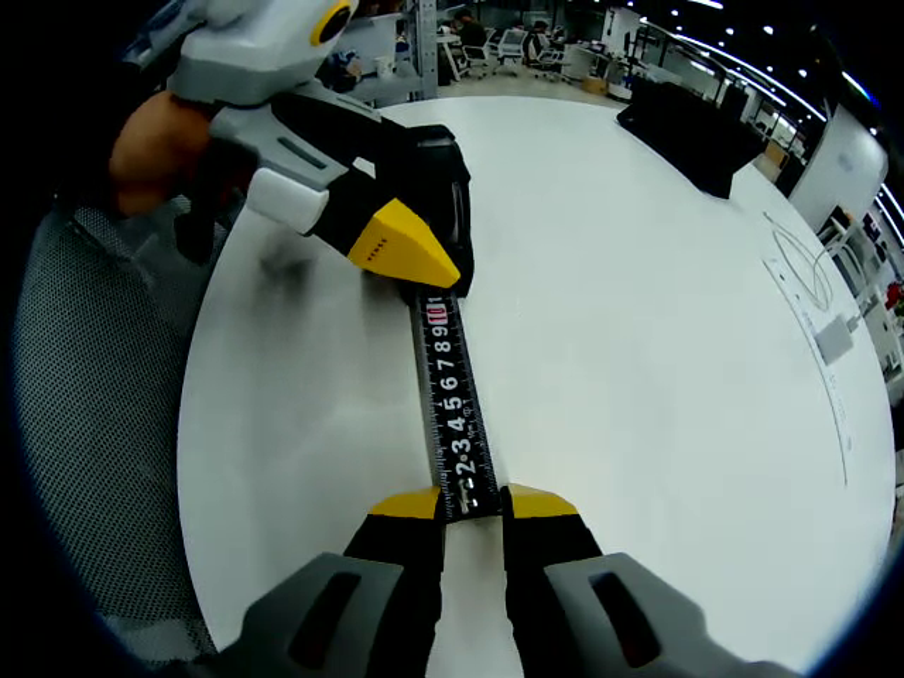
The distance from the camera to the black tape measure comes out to 11.9cm.
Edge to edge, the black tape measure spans 2.4cm.
